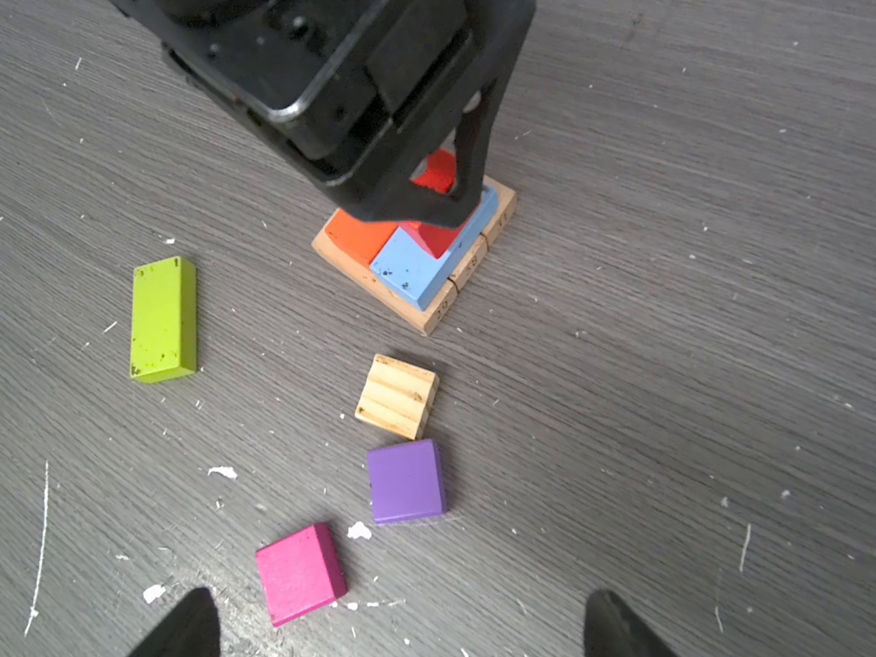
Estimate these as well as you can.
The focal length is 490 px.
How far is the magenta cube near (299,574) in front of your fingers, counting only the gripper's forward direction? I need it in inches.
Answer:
The approach-axis offset between the TCP and the magenta cube near (299,574) is 3.2 inches.
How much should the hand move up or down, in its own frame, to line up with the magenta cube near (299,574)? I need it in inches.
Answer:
The up/down offset of the magenta cube near (299,574) from the tool axis, in gripper coordinates, is 3.6 inches down.
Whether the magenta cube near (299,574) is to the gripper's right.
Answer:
no
